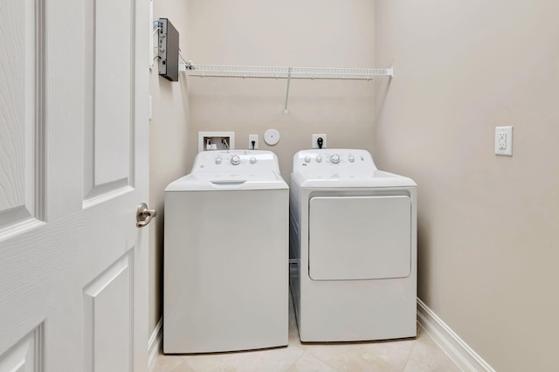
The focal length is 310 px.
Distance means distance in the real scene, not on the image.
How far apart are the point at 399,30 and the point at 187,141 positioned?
1.62 m

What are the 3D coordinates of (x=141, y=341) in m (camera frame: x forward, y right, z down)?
(0.95, -0.42, 0.48)

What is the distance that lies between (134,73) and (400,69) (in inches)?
68.4

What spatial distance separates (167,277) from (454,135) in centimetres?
154

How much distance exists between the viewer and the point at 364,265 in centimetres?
159

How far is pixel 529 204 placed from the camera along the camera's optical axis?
1.09 metres

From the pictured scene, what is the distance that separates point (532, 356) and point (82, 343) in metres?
1.37

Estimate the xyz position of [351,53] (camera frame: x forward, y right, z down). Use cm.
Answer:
(244, 56, -103)

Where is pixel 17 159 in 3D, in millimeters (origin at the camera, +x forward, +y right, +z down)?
(448, -375, -38)

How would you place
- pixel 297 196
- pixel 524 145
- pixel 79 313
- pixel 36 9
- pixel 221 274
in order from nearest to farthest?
pixel 36 9
pixel 79 313
pixel 524 145
pixel 221 274
pixel 297 196

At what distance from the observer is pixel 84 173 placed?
0.62 meters

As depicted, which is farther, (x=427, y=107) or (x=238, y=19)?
(x=238, y=19)

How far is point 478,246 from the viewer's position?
1.35m

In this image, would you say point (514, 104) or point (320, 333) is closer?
point (514, 104)

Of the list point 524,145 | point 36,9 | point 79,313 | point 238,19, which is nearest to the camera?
point 36,9

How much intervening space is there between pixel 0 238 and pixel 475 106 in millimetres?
1596

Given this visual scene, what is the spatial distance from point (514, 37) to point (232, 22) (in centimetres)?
181

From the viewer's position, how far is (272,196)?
155cm

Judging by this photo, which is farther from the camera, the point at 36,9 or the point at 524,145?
the point at 524,145

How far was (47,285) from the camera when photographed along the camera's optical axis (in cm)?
50

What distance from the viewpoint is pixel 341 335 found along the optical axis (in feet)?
5.31

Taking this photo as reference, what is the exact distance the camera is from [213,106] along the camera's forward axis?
92.6 inches

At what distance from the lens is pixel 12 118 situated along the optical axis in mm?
435
